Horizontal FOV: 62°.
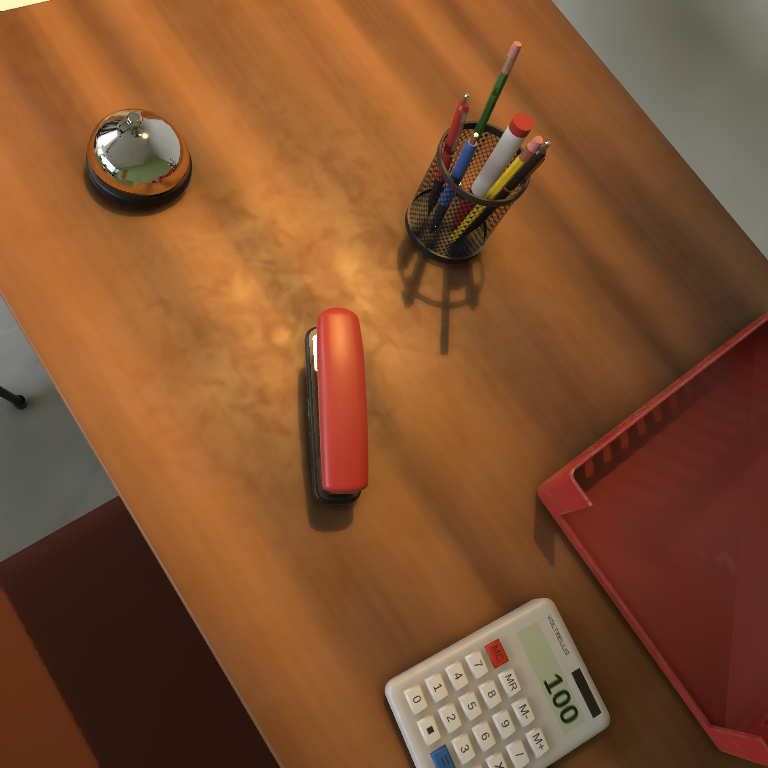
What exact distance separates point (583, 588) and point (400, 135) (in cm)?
45.8

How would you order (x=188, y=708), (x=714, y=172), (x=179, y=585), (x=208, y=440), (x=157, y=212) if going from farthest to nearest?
1. (x=714, y=172)
2. (x=188, y=708)
3. (x=157, y=212)
4. (x=208, y=440)
5. (x=179, y=585)

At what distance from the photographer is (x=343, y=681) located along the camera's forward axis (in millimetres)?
456

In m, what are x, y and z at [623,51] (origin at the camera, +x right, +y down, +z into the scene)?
(0.502, -0.698, 1.352)

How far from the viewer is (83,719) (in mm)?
650

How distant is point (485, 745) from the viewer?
450mm

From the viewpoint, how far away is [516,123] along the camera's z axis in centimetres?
49.9

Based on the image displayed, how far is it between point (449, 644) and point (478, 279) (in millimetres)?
323

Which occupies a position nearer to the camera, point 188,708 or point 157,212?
point 157,212

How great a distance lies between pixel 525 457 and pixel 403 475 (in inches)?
4.42

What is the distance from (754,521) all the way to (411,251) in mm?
400

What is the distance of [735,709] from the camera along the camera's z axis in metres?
0.52

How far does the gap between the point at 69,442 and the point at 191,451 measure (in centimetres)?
81.3

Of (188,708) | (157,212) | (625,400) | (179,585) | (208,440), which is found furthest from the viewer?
(188,708)

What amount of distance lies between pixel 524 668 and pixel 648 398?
281mm

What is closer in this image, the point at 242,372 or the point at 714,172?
the point at 242,372

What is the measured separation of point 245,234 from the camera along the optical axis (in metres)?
0.56

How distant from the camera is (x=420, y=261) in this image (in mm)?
600

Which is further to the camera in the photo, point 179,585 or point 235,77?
point 235,77

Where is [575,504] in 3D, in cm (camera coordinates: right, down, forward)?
(14.9, 9.3, 50.0)

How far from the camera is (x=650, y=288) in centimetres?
66.2

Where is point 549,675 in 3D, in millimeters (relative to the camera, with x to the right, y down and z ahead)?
(122, 216, 477)

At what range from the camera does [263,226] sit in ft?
1.87
